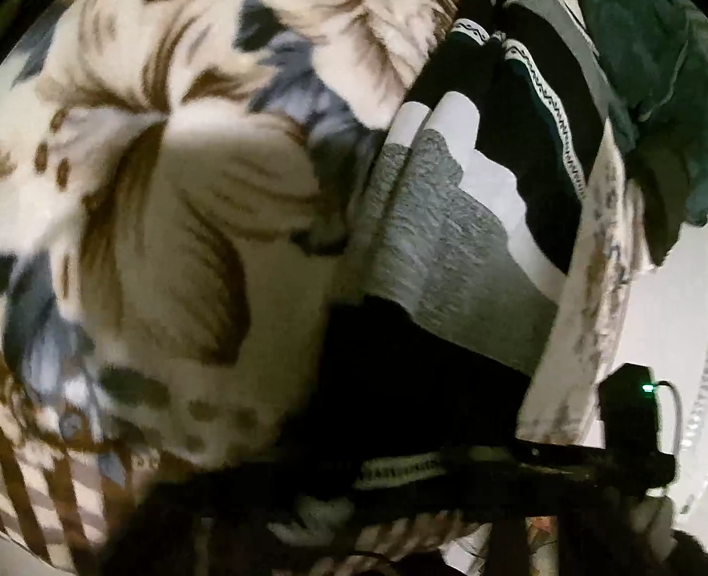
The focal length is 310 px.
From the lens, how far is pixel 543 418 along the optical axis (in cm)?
30.8

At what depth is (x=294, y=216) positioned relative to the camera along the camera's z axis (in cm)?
11.5

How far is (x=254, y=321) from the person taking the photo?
0.366 feet

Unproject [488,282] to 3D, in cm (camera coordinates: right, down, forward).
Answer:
(8.4, -0.5, 18.2)

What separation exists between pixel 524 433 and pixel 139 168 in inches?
14.85

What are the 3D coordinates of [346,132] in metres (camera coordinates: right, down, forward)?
(-0.004, -0.066, 0.121)

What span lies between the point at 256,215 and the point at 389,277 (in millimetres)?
61

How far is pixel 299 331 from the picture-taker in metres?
0.12

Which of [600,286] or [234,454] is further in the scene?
[600,286]

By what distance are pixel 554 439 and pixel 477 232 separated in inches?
16.73

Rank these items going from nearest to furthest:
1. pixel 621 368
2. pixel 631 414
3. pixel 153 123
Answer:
pixel 153 123 → pixel 631 414 → pixel 621 368

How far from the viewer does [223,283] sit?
0.338 feet

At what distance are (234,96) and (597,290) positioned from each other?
48.8 centimetres

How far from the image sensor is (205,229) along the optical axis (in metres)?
0.10

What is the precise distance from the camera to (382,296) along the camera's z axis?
0.14 m

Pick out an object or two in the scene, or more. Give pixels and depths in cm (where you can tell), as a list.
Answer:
- flower-patterned blanket [158,213]: 8.7 cm
- small knitted garment [436,253]

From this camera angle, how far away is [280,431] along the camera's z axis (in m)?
0.12
